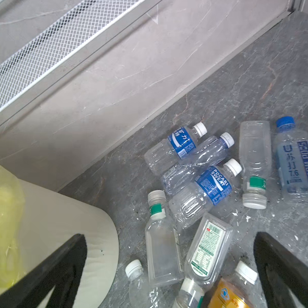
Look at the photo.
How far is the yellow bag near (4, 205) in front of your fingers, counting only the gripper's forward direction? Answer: Approximately 0.080 m
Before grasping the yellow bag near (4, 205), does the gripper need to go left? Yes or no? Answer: Yes
